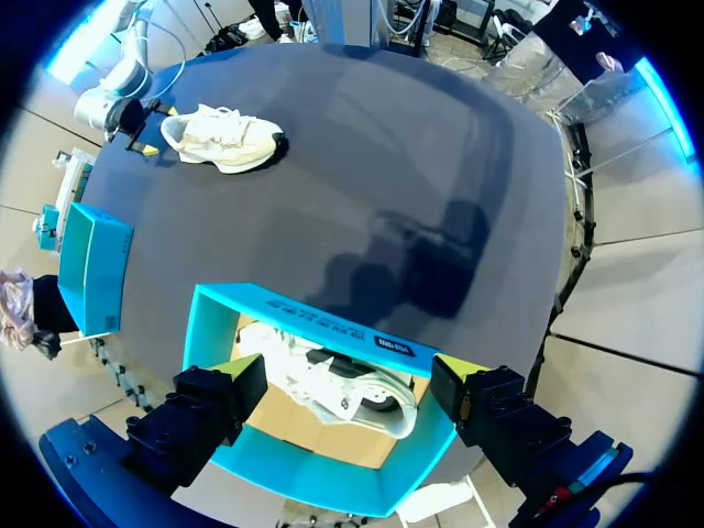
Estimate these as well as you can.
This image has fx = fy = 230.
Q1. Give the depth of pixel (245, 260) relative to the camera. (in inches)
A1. 15.2 in

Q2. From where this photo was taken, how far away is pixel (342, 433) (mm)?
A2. 359 mm

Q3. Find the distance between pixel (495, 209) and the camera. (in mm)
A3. 369 mm

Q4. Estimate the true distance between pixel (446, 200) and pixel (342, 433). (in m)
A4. 0.468 m

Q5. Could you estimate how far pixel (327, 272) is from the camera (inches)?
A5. 14.9 in

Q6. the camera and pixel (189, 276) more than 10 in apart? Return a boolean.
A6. true

